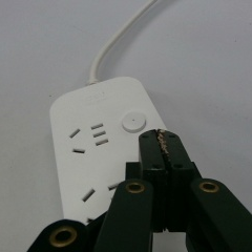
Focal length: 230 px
Please tell me the depth of the power strip at [87, 152] as seen from the camera. [cm] Leave out the unit.
13.2
What width must the gripper clear to close on the round button at [133, 123], in cm? Leave out the unit.
1.4
Range to the round button at [133, 123], in cm? Leave out the unit.
13.8
